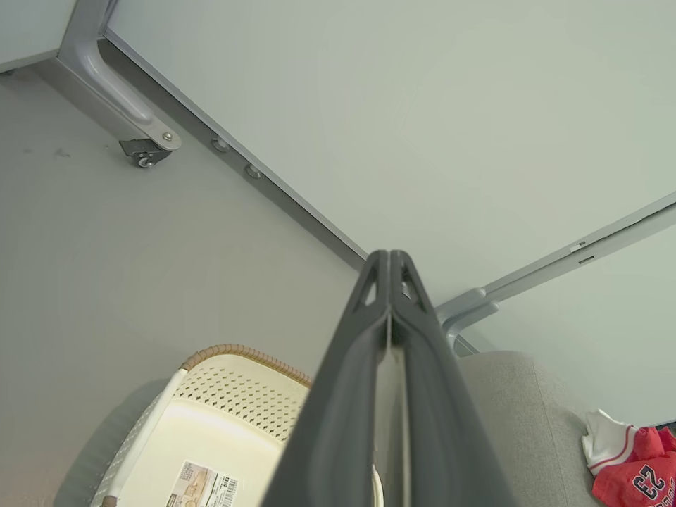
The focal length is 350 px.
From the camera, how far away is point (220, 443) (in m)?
0.50

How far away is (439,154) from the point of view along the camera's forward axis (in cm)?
65.3

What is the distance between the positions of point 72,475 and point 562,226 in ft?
2.91

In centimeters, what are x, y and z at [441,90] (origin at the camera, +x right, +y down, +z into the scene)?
(18.1, -28.6, 57.6)

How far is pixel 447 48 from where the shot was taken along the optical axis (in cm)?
53.2

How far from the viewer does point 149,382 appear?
491mm

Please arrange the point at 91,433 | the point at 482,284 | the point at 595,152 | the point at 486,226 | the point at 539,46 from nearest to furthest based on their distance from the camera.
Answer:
the point at 91,433, the point at 539,46, the point at 595,152, the point at 486,226, the point at 482,284

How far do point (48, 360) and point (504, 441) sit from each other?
2.077 ft

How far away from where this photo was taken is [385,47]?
1.810ft

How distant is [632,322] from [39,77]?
4.563ft

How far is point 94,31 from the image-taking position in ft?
1.69

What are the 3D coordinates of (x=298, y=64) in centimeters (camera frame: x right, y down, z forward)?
(-6.7, -32.9, 59.7)

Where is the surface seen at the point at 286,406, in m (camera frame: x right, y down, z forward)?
(-0.072, 0.217, 0.505)

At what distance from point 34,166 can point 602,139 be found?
921 mm

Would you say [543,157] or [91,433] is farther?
[543,157]

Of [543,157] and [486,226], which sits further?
[486,226]

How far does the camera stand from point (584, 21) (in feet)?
1.52

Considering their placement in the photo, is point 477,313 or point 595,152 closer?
point 595,152

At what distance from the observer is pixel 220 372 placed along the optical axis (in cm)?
45.2

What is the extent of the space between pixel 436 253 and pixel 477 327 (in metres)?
0.30

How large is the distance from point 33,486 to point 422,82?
28.95 inches

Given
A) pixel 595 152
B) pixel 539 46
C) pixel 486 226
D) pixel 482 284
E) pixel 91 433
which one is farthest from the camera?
pixel 482 284

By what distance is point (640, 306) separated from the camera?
2.623 ft
